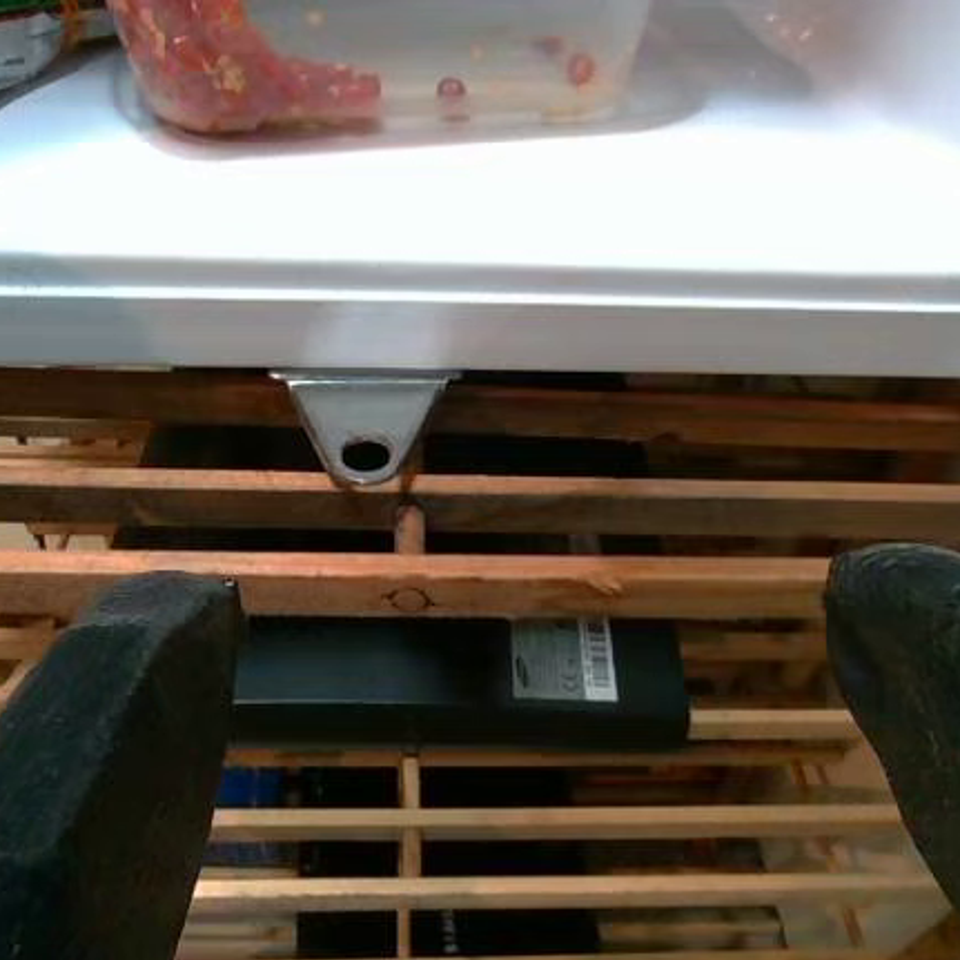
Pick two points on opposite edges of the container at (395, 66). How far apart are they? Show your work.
Real size ≈ 15.3 cm
Edge pixels: (134, 66), (631, 66)
Apparent size = 631 - 134 = 497 px
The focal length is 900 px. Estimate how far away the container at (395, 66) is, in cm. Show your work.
Distance from the camera = focal length * real size / apparent size = 900 * 15.3 / 497 = 27.7 cm
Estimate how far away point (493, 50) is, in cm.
27.2
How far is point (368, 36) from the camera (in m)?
0.262
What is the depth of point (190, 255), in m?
0.232
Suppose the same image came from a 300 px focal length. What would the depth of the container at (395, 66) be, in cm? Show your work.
Distance from the camera = focal length * real size / apparent size = 300 * 15.3 / 497 = 9.2 cm
